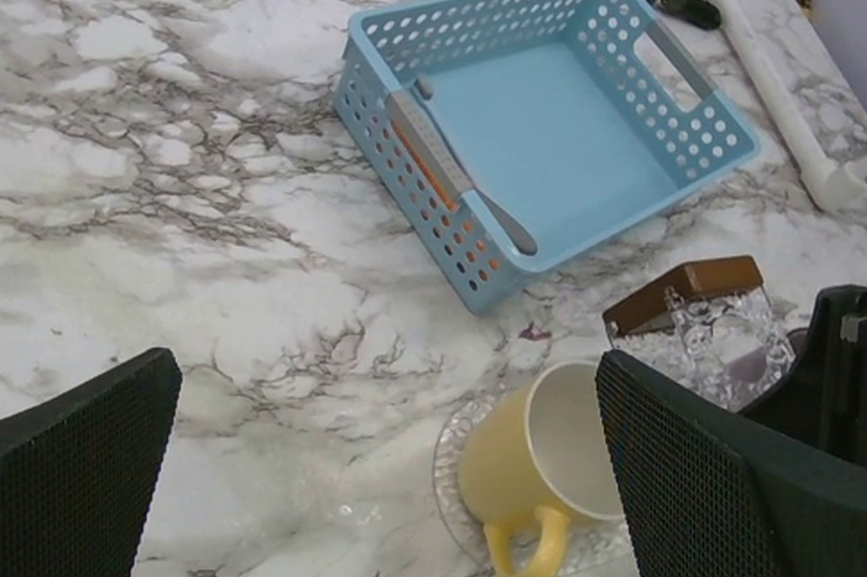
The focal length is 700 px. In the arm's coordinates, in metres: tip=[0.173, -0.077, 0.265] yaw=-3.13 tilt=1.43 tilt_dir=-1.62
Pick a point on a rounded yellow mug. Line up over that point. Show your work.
Rounded yellow mug: at (538, 473)
Where the gripper would land: (215, 558)
Gap right in the picture ≈ 0.129 m
Gap up in the picture ≈ 0.029 m
Picture right, in the arm's axes = (cos(yaw), sin(yaw)) = (cos(-3.13), sin(-3.13)) = (-1.000, -0.012)
Picture up, in the arm's axes = (-sin(yaw), cos(yaw)) = (0.012, -1.000)
Move = gap right × picture right + gap up × picture up = 0.129 × (-1.000, -0.012) + 0.029 × (0.012, -1.000) = (-0.129, -0.031) m
New position = tip + move = (0.173, -0.077) + (-0.129, -0.031) = (0.044, -0.108) m
Distance to move = √((-0.129)² + (-0.031)²) = 0.133 m
Lined up already (within 0.02 m)? 0.133 ≥ 0.02, so no
